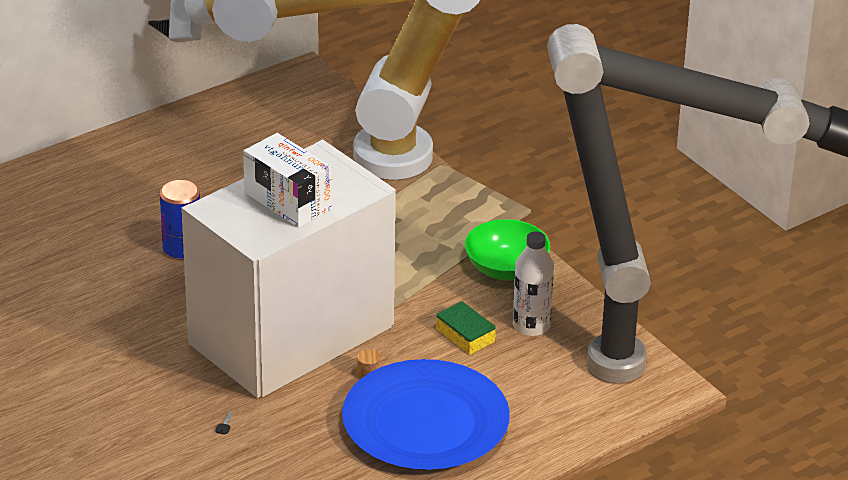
the can near (172, 214) camera depth: 14.3 feet
farther from lens, the bowl near (499, 246) or the spot at (532, 195): The spot at (532, 195)
the bottle near (533, 287) depth estimate: 13.9 feet
deeper of the spot at (240, 225) and the spot at (675, 350): The spot at (675, 350)
the sponge near (465, 327) observed depth: 13.9 feet
depth reading for the spot at (278, 304): 13.4 feet
the spot at (232, 237) z distance from camera: 13.2 feet
